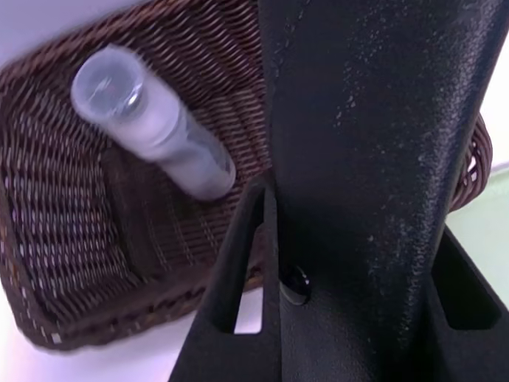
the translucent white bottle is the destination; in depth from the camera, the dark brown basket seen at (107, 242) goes closer
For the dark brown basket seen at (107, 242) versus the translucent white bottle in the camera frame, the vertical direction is down.
